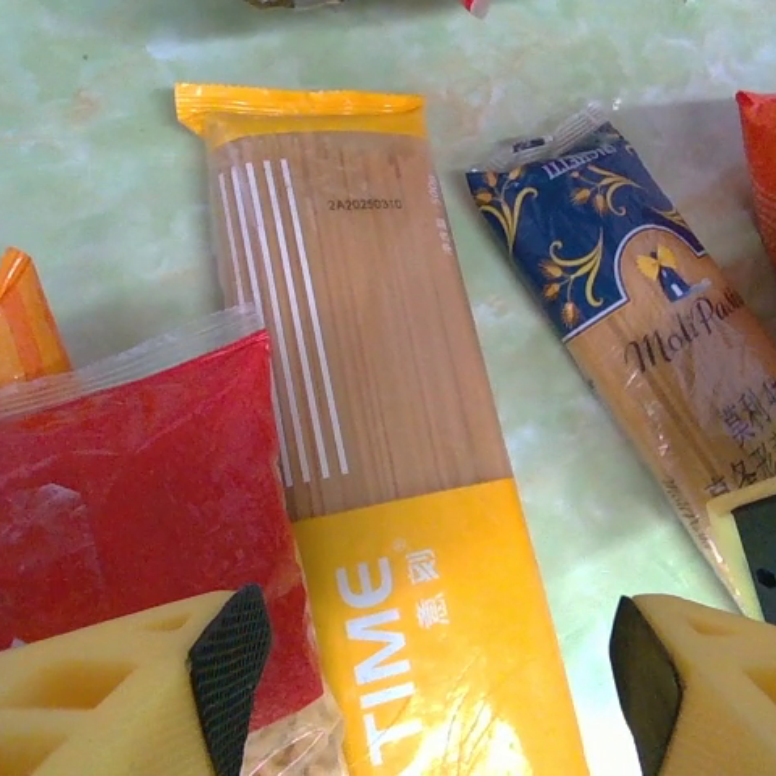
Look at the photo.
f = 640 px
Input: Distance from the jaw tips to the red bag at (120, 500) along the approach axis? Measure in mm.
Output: About 35 millimetres.
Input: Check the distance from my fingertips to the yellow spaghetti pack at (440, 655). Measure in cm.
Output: About 9.4 centimetres.
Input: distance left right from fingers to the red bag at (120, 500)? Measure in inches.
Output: 2.7 inches left.
